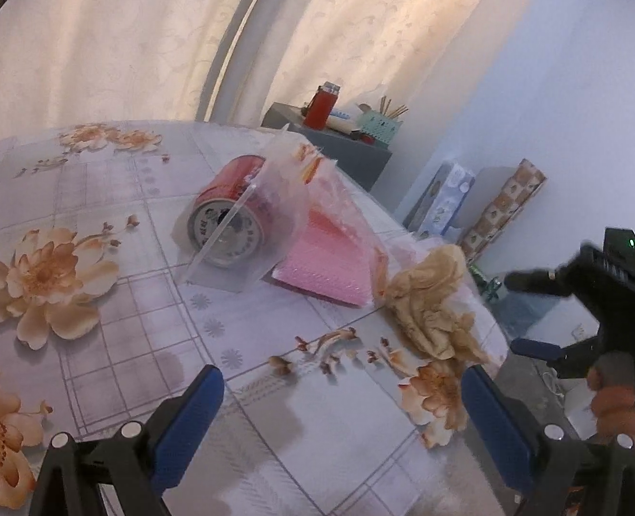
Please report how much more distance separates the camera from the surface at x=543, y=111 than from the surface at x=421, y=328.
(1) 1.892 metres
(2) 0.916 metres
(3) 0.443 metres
(2)
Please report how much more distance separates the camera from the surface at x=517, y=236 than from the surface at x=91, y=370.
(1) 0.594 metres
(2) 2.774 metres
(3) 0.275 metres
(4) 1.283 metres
(4)
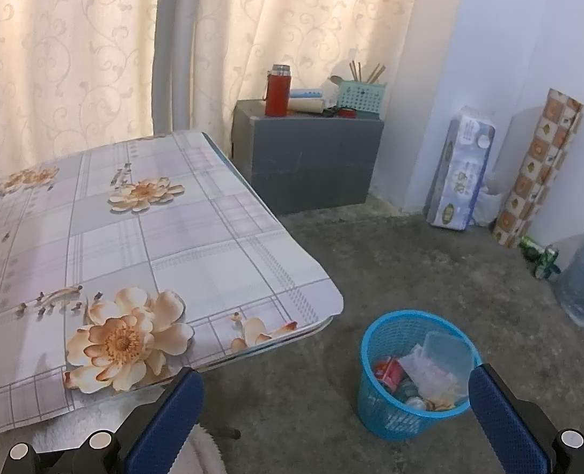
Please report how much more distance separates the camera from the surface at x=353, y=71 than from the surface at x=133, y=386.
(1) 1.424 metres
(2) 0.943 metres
(2)
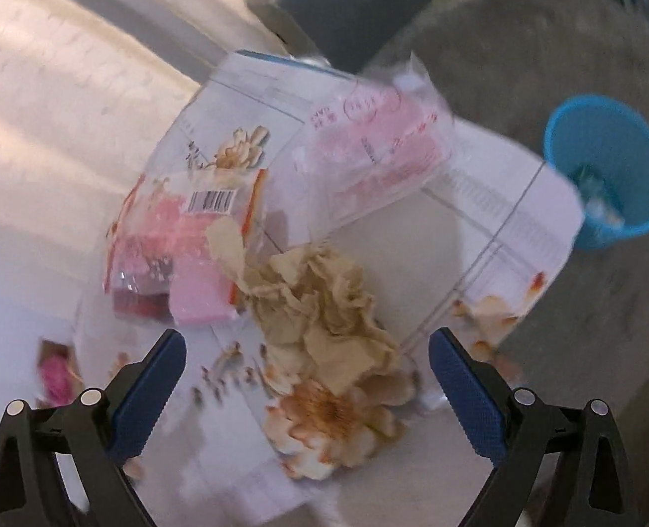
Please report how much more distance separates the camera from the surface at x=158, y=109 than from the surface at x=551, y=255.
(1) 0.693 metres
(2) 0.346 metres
(1)
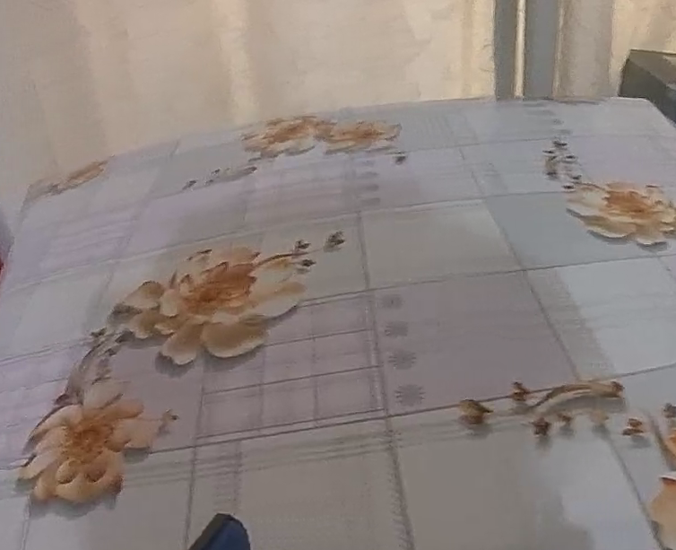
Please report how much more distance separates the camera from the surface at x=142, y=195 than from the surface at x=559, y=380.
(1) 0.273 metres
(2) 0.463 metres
(1)
